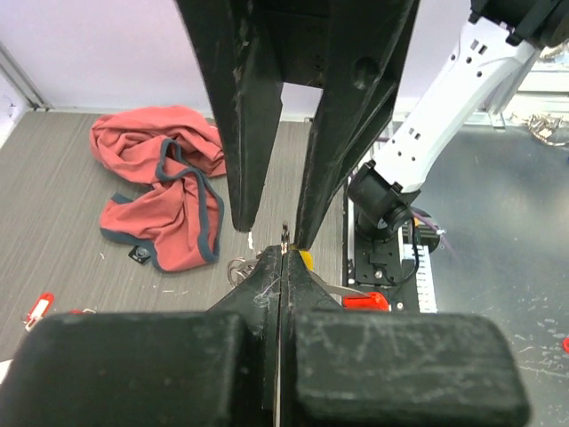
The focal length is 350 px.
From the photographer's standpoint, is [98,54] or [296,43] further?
[98,54]

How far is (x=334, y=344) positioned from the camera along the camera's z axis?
0.033 m

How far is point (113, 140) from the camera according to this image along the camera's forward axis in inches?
24.31

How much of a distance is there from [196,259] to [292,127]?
1.102 ft

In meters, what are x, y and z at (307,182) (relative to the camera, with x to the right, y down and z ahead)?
(0.009, -0.012, 0.132)

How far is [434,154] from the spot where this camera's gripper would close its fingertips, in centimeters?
32.9

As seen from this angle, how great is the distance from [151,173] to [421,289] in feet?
1.545

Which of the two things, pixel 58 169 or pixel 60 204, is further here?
pixel 58 169

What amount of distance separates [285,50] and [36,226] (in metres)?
0.641

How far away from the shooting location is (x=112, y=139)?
0.618 meters

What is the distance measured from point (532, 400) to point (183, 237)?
53.5 centimetres

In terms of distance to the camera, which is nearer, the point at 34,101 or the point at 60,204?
the point at 60,204

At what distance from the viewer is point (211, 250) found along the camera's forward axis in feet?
1.759

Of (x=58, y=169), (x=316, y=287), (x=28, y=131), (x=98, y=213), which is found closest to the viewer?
(x=316, y=287)

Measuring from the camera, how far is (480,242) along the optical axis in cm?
55.8

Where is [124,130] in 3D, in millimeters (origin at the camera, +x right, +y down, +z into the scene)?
(-288, -153, 625)

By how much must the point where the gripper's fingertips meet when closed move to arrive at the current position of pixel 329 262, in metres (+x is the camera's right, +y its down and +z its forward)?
(0.073, 0.058, 0.402)

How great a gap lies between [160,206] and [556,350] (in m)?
0.612

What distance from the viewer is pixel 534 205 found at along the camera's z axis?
589 millimetres

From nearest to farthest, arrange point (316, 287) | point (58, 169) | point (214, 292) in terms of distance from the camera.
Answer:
point (316, 287) → point (214, 292) → point (58, 169)

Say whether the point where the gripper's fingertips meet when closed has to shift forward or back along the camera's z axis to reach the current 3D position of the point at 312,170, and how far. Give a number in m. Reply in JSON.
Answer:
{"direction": "back", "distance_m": 0.021}

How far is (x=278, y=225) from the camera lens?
0.589 m

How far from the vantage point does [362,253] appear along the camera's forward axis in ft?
1.784

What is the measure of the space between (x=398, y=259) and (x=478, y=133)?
0.337m

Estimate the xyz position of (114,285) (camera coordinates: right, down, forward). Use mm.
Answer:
(-268, 110, 544)

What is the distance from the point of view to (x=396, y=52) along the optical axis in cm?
12.4

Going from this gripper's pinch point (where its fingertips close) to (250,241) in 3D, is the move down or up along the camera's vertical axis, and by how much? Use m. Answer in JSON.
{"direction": "down", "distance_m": 0.027}
